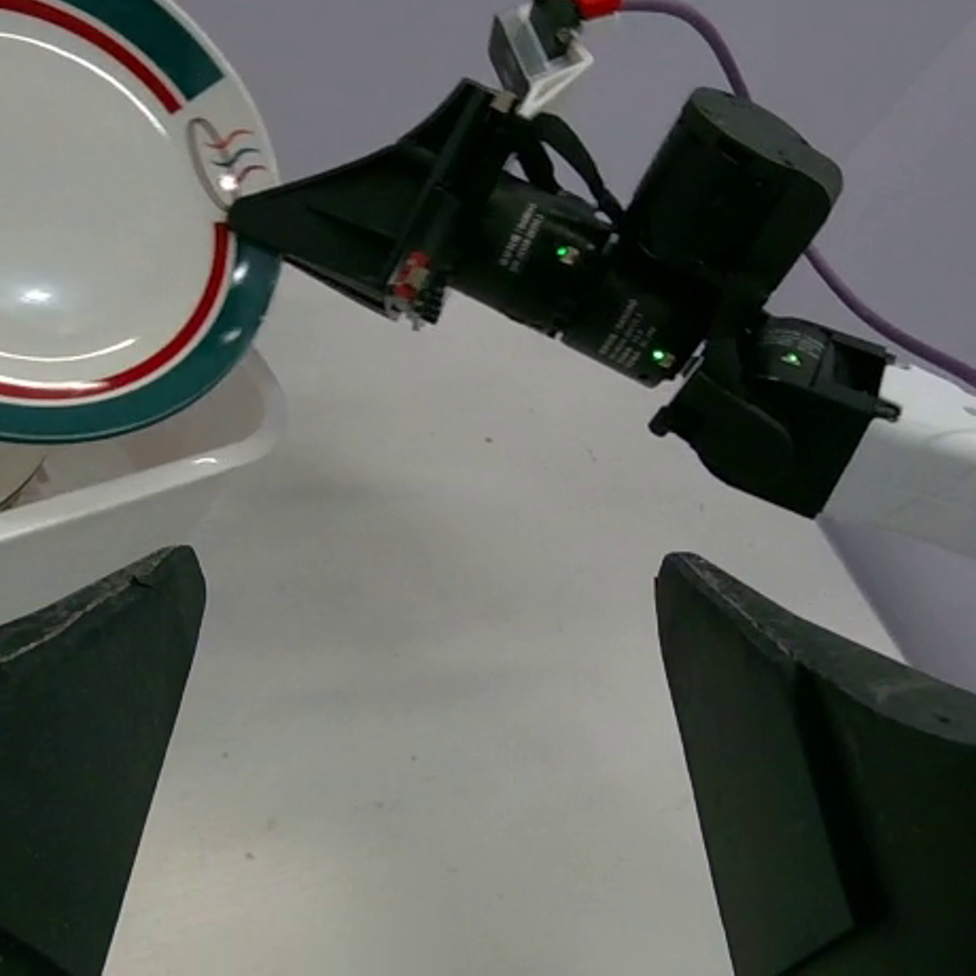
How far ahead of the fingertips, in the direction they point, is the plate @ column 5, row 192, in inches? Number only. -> 8.2
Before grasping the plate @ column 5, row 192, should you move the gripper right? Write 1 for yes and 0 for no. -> 0
